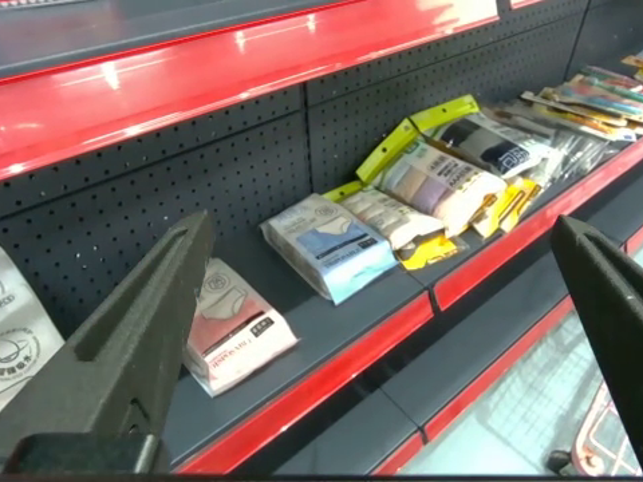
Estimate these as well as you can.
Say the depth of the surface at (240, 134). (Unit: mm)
approx. 684 millimeters

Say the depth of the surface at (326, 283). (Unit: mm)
approx. 604 millimeters

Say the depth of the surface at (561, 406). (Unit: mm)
approx. 994 millimeters

